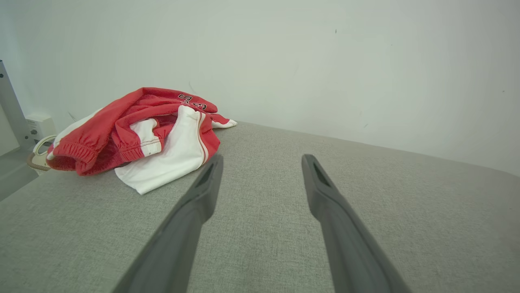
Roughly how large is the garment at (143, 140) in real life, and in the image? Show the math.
Real span ≈ 24.6 cm
Endpoints: (78, 173), (214, 105)
Span in the image = sqrt((214 - 78)^2 + (173 - 105)^2) = 152 px
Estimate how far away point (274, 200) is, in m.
0.241
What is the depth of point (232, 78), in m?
0.585
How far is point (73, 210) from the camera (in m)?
0.202
